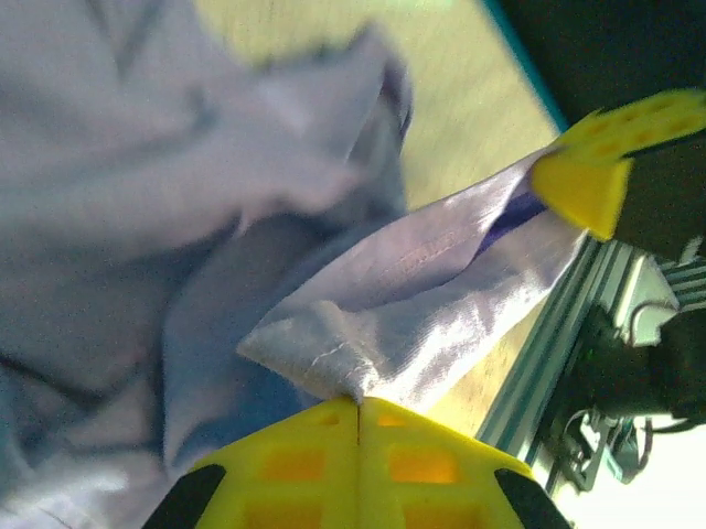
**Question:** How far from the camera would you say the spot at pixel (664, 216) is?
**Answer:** 16.2 centimetres

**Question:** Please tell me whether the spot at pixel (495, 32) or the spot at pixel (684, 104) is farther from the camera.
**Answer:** The spot at pixel (495, 32)

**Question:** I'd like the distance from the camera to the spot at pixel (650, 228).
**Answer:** 16.7 centimetres

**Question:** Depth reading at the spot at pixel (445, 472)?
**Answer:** 7.1 centimetres

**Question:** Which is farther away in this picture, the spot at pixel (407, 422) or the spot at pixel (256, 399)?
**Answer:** The spot at pixel (256, 399)

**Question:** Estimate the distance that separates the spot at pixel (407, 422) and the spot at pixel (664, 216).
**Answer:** 14.6 centimetres

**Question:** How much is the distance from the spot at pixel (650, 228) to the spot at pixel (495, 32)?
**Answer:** 45.8 centimetres

